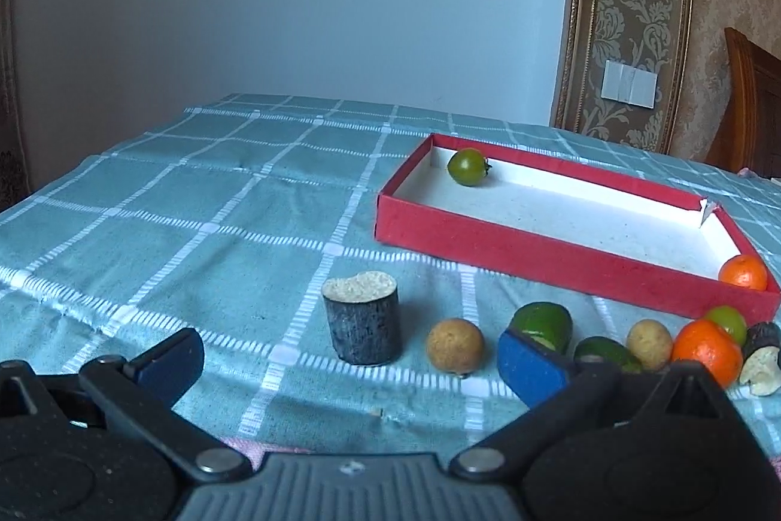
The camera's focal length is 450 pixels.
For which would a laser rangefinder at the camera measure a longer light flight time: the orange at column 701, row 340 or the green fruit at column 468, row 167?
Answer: the green fruit
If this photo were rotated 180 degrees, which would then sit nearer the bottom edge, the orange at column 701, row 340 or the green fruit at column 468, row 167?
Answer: the green fruit
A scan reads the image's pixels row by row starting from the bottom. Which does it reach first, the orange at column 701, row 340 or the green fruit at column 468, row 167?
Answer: the orange
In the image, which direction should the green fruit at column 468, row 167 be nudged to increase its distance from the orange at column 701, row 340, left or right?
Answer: left
